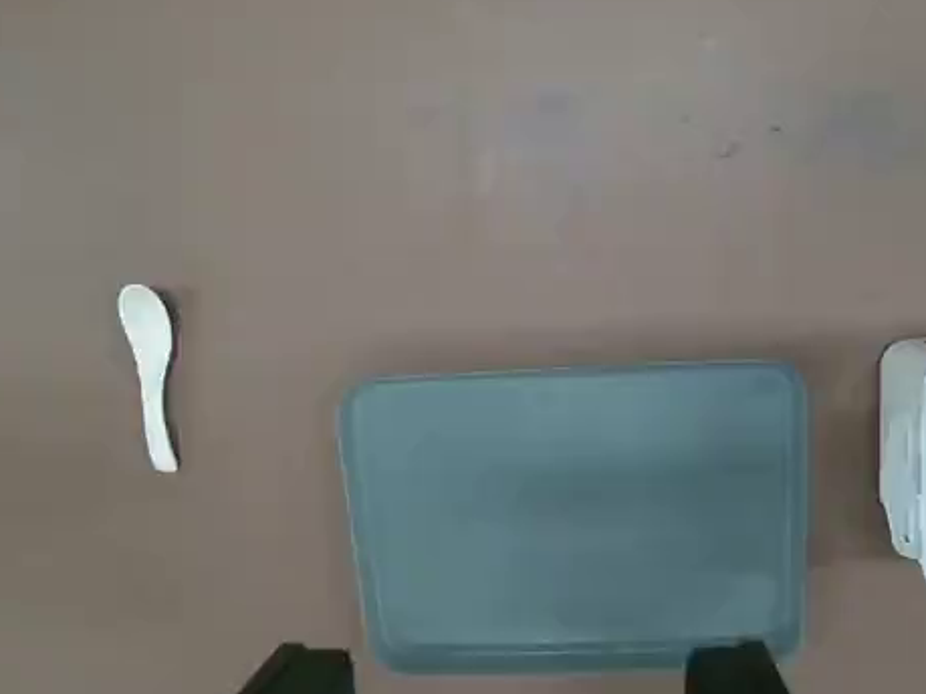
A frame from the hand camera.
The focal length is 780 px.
Query: What's the overall length of the lid at (571, 517)? [centimeters]
Result: 35.0
Query: Estimate the distance between the camera and the lid at (571, 517). [centimeters]
Result: 60.4
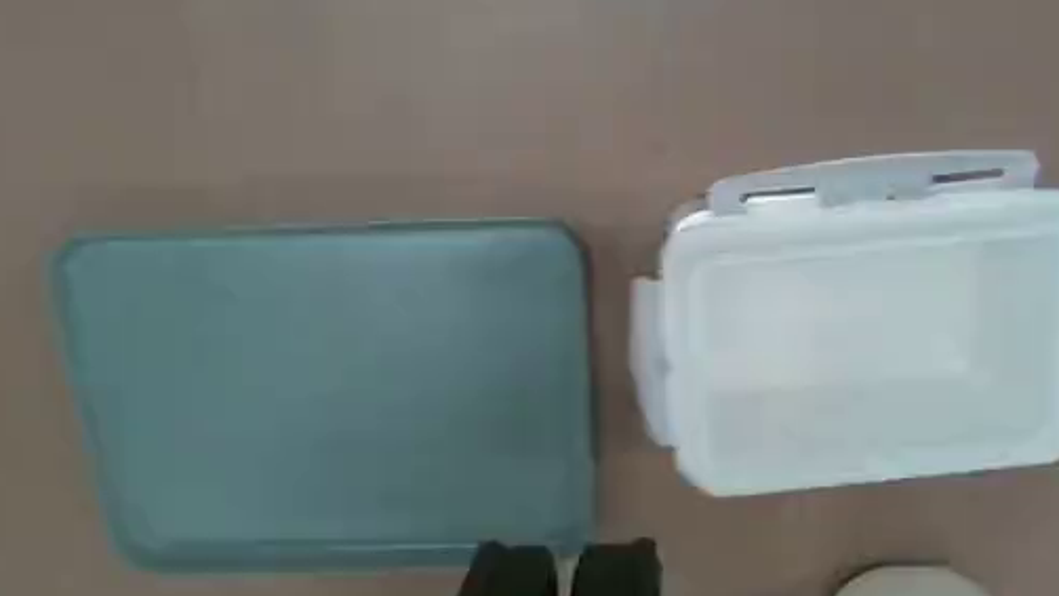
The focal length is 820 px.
Query: Estimate the distance between the camera and the lid at (363, 396). [centimeters]
Result: 55.0
